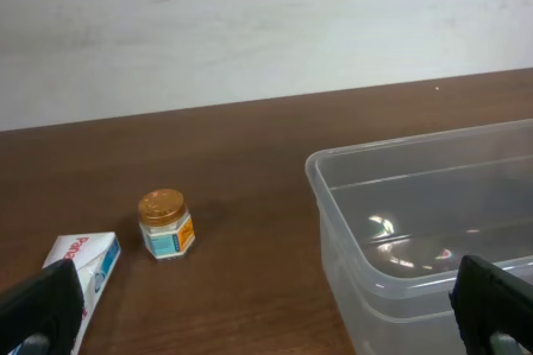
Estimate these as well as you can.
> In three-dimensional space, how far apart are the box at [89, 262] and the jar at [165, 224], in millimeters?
62 mm
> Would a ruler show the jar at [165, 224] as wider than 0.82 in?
yes
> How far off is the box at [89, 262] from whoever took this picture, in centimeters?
28.8 cm
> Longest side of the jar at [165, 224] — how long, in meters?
0.060 m
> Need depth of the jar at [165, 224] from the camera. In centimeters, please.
31.8 cm
